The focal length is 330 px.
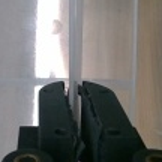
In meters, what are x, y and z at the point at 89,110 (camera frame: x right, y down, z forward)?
(0.002, 0.009, 0.100)

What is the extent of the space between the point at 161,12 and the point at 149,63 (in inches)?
1.69

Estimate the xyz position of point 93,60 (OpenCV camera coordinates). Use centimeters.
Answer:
(1.0, -1.7, 28.0)

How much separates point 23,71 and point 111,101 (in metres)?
0.092

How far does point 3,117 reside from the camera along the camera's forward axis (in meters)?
0.184

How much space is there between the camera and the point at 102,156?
0.083 metres

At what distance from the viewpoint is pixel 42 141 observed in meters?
0.082

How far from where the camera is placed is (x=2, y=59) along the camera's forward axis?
187 mm

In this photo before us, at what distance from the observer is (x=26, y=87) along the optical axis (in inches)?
7.20

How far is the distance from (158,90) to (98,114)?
187 mm

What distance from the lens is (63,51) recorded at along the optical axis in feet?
0.596

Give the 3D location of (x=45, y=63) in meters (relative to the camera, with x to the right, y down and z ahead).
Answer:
(-0.020, -0.010, 0.183)

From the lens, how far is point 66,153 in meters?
0.083

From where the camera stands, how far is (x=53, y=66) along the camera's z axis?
182 millimetres

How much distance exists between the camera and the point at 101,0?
0.930ft
